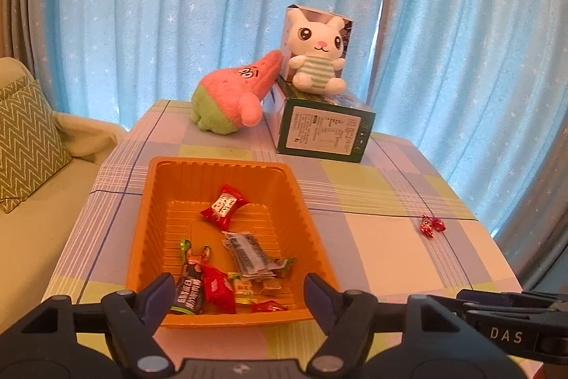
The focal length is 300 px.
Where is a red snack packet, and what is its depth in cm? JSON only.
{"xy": [220, 212], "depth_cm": 42.4}
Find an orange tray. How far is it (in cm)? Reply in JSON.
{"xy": [180, 186], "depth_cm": 45.5}
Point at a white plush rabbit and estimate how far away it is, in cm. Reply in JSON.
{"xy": [316, 46], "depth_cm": 52.6}
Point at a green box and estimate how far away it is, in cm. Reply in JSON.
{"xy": [309, 125], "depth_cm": 59.4}
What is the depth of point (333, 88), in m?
0.562
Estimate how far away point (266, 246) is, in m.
0.419
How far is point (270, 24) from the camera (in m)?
0.800
